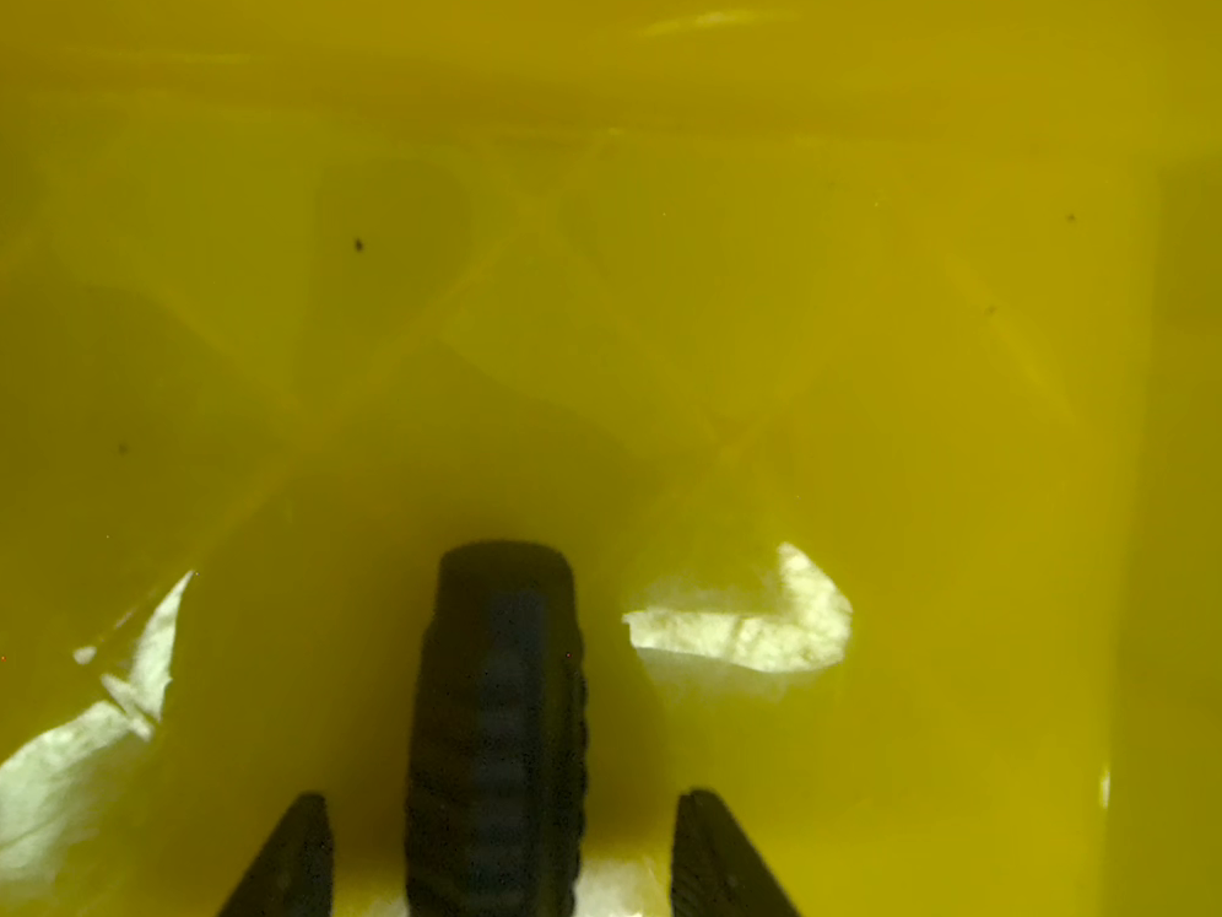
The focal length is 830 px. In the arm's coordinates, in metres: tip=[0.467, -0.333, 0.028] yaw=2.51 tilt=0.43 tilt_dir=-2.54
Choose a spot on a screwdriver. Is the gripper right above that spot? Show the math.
Screwdriver: pixel (496, 771)
Spot straight below the gripper: (514, 849)
Error right in the picture ≈ -0.003 m
Error up in the picture ≈ 0.016 m
Picture right, in the arm's axes = (cos(yaw), sin(yaw)) = (cos(2.51), sin(2.51)) = (-0.807, 0.590)
Picture up, in the arm's axes = (-sin(yaw), cos(yaw)) = (-0.590, -0.807)
Move = error right * picture right + error up * picture up = -0.003 * (-0.807, 0.590) + 0.016 * (-0.590, -0.807) = (-0.007, -0.015) m
Target = tip + move = (0.467, -0.333) + (-0.007, -0.015) = (0.460, -0.348) m
Length of the move = sqrt((-0.007)^2 + (-0.015)^2) = 0.017 m
Lined up (within 0.02 m)? 0.017 < 0.02, so yes
